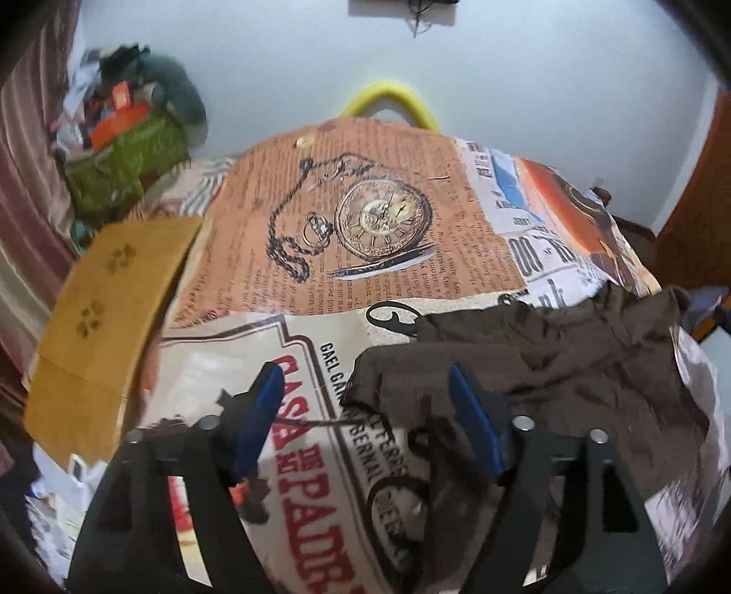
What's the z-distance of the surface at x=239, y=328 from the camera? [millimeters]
It's 284 millimeters away.

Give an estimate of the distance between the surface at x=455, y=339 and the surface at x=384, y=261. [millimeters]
140 millimeters or so.

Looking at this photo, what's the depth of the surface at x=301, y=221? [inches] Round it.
The depth is 14 inches.

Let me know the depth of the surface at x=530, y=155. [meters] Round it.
About 1.10 meters from the camera.

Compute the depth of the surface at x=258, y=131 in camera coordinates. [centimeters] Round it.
I'd say 106 centimeters.

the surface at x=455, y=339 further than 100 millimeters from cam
yes

